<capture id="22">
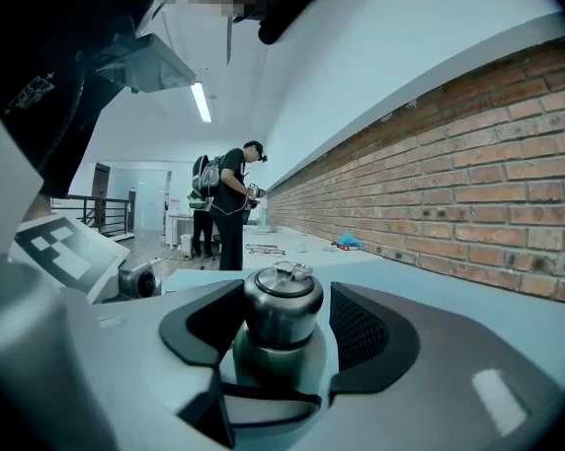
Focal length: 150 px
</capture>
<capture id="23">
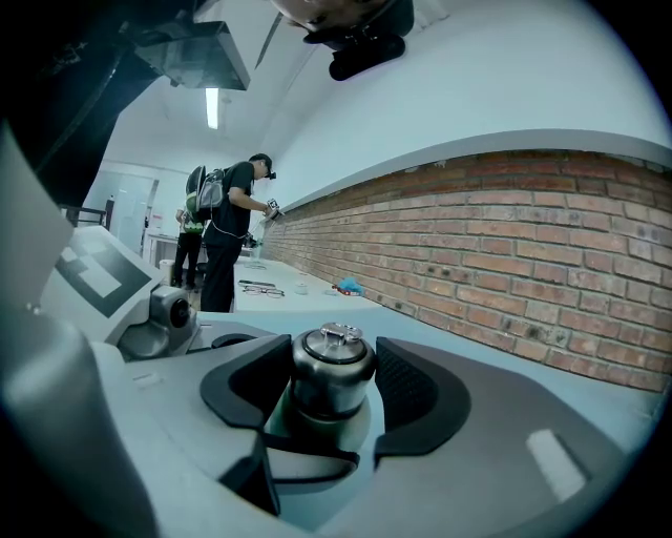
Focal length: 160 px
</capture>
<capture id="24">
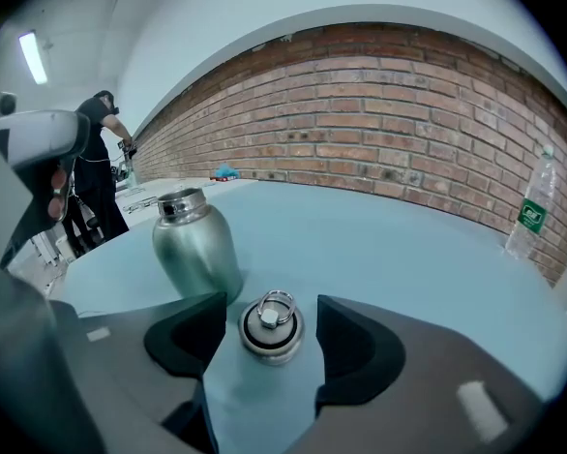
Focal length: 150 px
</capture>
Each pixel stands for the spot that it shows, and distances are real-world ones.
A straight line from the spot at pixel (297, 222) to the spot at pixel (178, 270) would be 24.6 centimetres long.
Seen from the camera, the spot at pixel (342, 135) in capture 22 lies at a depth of 68.9 centimetres.
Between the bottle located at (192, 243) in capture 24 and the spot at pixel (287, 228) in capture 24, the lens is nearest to the bottle located at (192, 243) in capture 24.
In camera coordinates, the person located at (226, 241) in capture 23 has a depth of 97.9 centimetres.
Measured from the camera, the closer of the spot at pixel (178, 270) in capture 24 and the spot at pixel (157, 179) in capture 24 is the spot at pixel (178, 270) in capture 24.
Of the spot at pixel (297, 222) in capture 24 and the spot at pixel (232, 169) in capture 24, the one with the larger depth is the spot at pixel (232, 169) in capture 24.
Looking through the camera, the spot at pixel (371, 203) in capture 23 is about 81.7 centimetres away.
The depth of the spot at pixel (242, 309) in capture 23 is 45.4 centimetres.
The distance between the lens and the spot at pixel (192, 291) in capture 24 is 11.7 centimetres.
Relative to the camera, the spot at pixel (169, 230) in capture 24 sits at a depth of 9.1 centimetres.
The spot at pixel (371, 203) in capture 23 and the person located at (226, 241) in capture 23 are 99.2 centimetres apart.
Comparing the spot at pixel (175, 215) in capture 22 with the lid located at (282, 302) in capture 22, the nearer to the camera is the lid located at (282, 302) in capture 22.
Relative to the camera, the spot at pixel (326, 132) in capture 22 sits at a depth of 76.2 centimetres.
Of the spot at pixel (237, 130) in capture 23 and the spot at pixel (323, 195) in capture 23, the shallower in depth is the spot at pixel (323, 195) in capture 23.
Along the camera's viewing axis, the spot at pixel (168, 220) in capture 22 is 252.2 centimetres out.
